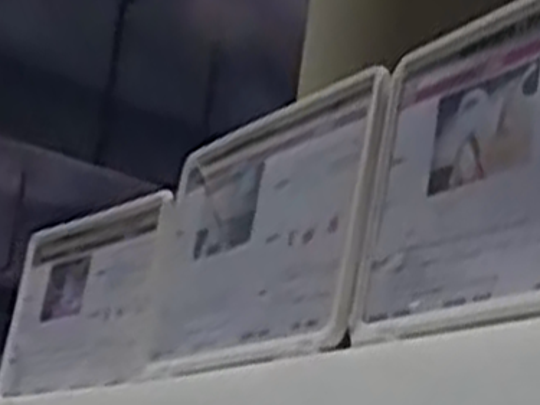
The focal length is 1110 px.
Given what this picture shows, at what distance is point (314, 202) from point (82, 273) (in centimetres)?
55.7

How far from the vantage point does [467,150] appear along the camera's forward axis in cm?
73.2

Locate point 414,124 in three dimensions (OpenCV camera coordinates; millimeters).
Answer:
(104, -57, 802)

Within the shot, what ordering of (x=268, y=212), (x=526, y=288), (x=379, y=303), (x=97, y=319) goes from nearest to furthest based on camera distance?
1. (x=526, y=288)
2. (x=379, y=303)
3. (x=268, y=212)
4. (x=97, y=319)

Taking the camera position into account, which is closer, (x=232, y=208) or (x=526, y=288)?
(x=526, y=288)

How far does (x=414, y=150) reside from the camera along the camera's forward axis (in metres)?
0.780

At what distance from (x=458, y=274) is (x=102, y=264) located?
67.8cm

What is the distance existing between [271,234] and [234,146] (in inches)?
4.80

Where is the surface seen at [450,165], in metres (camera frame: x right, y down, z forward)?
(0.121, -0.026, 0.742)

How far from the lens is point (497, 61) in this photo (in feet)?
2.412

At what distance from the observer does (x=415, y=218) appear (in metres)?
0.753

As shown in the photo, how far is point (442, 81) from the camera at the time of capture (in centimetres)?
78.1

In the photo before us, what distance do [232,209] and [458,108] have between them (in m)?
0.278

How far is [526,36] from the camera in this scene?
0.715 metres

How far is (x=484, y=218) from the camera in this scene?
67.8 centimetres

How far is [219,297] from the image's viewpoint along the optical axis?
0.966 m

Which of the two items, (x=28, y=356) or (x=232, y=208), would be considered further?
(x=28, y=356)

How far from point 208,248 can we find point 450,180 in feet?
1.046

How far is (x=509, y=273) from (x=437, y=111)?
6.51 inches

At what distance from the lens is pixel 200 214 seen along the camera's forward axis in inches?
39.84

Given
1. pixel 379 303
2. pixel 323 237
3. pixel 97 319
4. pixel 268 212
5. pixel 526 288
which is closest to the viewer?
pixel 526 288

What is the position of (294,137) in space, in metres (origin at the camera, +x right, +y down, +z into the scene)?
(0.020, -0.053, 0.917)

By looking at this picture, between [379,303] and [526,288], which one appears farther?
[379,303]
